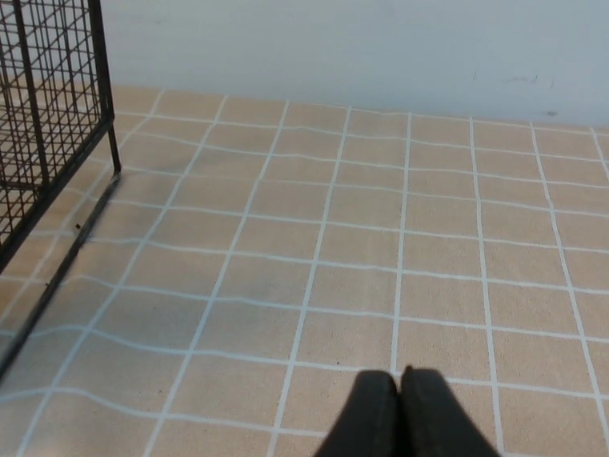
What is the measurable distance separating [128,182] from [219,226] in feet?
0.269

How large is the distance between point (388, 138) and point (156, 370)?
285mm

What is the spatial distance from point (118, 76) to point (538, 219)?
371 mm

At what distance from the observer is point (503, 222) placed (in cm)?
46.7

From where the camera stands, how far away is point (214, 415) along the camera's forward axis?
0.333 metres

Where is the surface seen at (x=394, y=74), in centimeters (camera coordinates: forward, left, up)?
(59.7, -7.5, 12.8)

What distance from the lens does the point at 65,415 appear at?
1.097ft

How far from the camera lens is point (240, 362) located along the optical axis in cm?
36.0

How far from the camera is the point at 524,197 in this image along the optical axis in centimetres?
49.3

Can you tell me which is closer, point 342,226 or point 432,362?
point 432,362

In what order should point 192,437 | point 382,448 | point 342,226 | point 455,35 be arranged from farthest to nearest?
point 455,35, point 342,226, point 192,437, point 382,448

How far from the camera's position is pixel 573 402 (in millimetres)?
336

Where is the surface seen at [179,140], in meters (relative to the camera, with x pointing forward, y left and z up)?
(0.552, 0.092, 0.065)

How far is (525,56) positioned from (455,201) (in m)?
0.166

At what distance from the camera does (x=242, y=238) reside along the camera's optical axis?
448 millimetres

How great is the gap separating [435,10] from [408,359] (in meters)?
0.315

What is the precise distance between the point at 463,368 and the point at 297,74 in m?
0.332

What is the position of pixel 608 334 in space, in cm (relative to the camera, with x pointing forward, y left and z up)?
(37.6, -16.3, -5.7)

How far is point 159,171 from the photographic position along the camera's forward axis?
0.515 meters

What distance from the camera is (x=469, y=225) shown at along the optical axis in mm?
463

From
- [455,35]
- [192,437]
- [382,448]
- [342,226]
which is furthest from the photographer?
[455,35]

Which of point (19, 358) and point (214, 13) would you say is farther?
point (214, 13)

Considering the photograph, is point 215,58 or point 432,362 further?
point 215,58
